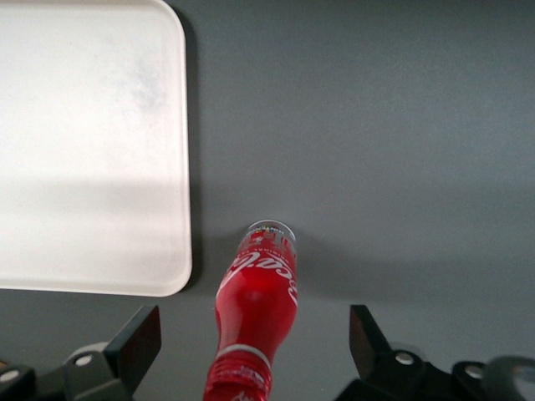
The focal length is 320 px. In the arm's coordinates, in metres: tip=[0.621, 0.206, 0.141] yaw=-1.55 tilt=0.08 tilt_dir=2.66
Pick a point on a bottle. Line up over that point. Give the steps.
Bottle: at (260, 302)
Where the gripper would land: (256, 282)
Offset right in the image ≈ 0.003 m
Offset up in the image ≈ -0.005 m
Image right, in the arm's axes = (cos(yaw), sin(yaw)) = (cos(-1.55), sin(-1.55)) = (0.021, -1.000)
Image up, in the arm's axes = (-sin(yaw), cos(yaw)) = (1.000, 0.021)
Move = offset right × image right + offset up × image up = 0.003 × (0.021, -1.000) + (-0.005) × (1.000, 0.021) = (-0.005, -0.003) m
New position = tip + move = (0.621, 0.206) + (-0.005, -0.003) = (0.616, 0.203) m
Distance to move = √((-0.005)² + (-0.003)²) = 0.006 m
Lined up before moving (within 0.02 m)? 0.006 < 0.02, so yes
